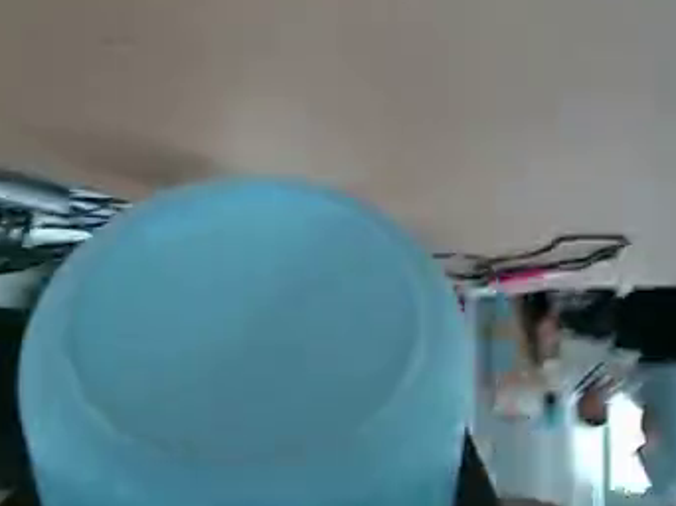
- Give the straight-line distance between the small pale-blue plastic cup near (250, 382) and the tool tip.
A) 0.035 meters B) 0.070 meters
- B
